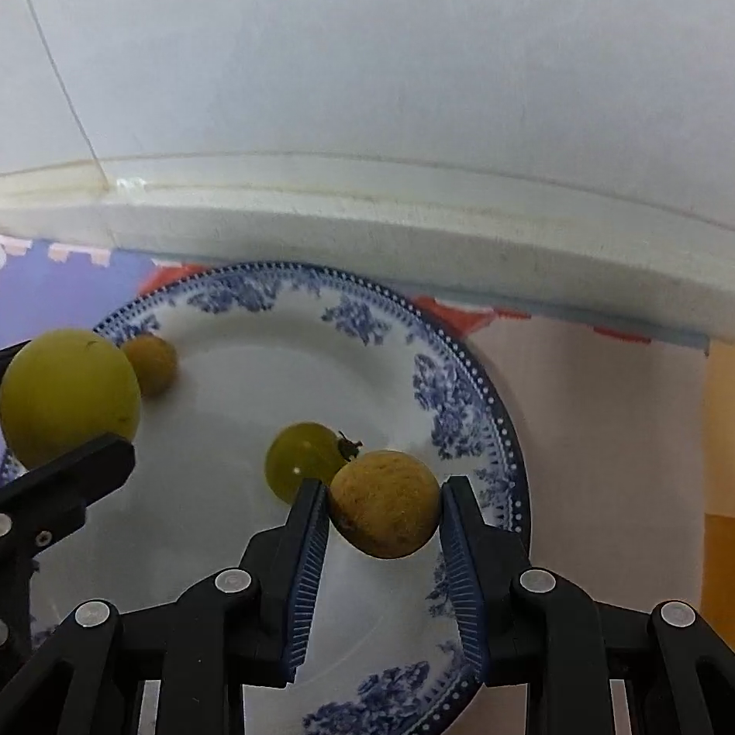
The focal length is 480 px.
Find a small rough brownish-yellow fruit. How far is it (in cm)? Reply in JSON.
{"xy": [383, 498], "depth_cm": 10.0}
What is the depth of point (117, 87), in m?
0.166
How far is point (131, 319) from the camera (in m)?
0.204
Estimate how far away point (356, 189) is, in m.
0.187
